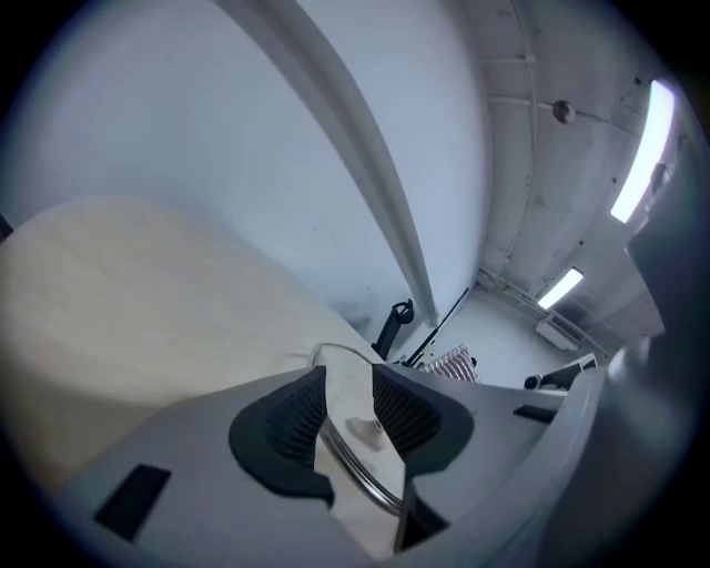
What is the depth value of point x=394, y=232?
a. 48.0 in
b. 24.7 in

a

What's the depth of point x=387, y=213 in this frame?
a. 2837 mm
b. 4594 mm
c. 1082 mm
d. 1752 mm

c

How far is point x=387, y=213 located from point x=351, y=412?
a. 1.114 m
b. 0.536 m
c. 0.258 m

a

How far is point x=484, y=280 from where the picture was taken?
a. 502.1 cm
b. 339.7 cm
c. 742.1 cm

b

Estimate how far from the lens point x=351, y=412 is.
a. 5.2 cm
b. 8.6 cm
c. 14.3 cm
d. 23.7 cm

d

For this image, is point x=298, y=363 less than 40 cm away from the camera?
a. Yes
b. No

a

